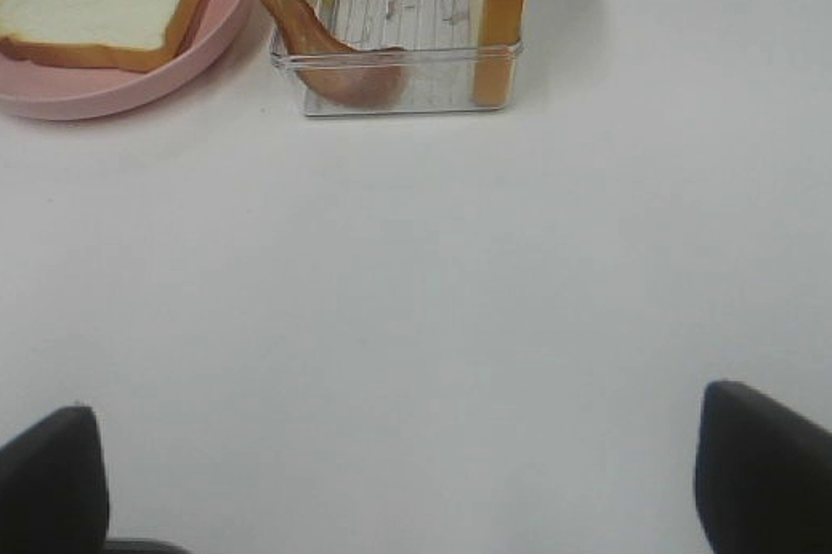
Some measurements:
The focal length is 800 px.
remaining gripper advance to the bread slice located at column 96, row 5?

about 41.1 cm

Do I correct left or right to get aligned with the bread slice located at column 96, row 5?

left

